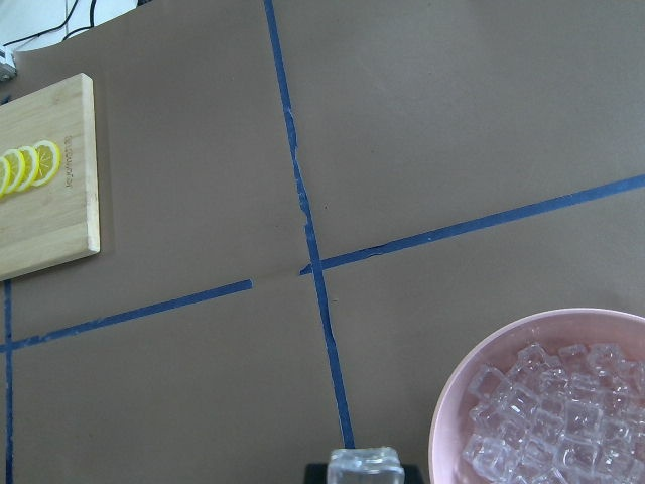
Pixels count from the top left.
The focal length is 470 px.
Question: distance from camera to the surface at (x=239, y=75)? Answer in a sentence.
Answer: It's about 54.9 centimetres away.

Question: Camera-to-surface at (x=116, y=144) range? Tell me briefly.
Answer: Depth: 58.0 centimetres.

Question: Compared with the surface at (x=408, y=62), is the surface at (x=86, y=118) farther from the camera? Yes or no?
Answer: Yes

Question: Straight-line distance, the surface at (x=116, y=144) to the surface at (x=86, y=118)? Tell me briefly.
Answer: About 5.3 centimetres apart.

Question: Compute the depth of the surface at (x=372, y=238) in camera coordinates. Tell me briefly.
Answer: Approximately 45.9 centimetres.

